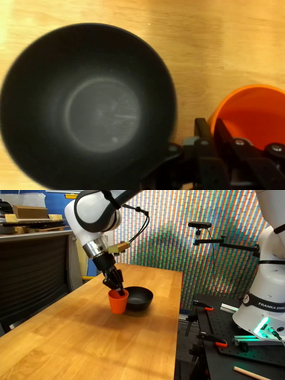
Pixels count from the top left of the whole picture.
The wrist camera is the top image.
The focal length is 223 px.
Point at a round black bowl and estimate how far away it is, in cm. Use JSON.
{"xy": [102, 112], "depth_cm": 28.5}
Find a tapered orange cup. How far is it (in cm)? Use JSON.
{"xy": [269, 119], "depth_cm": 19.1}
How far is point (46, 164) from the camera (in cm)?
23.8
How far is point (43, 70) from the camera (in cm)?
24.9
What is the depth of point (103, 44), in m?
0.256
